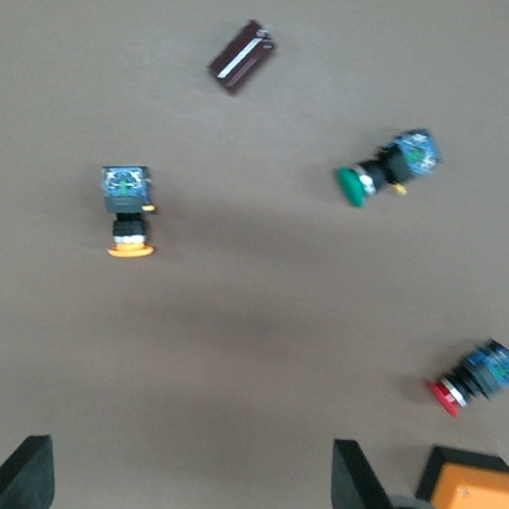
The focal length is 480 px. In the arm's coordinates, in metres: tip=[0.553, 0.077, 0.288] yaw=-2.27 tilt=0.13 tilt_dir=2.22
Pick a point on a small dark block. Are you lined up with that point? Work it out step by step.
Small dark block: at (245, 53)
Where the gripper would land: (222, 263)
Gap right in the picture ≈ 0.021 m
Gap up in the picture ≈ 0.177 m
Picture right, in the arm's axes = (cos(yaw), sin(yaw)) = (cos(-2.27), sin(-2.27)) = (-0.644, -0.765)
Picture up, in the arm's axes = (-sin(yaw), cos(yaw)) = (0.765, -0.644)
Move = gap right × picture right + gap up × picture up = 0.021 × (-0.644, -0.765) + 0.177 × (0.765, -0.644) = (0.122, -0.130) m
New position = tip + move = (0.553, 0.077) + (0.122, -0.130) = (0.675, -0.053) m
Length of the move = √(0.122² + (-0.130)²) = 0.178 m
Lined up (within 0.02 m)? 0.178 ≥ 0.02, so no
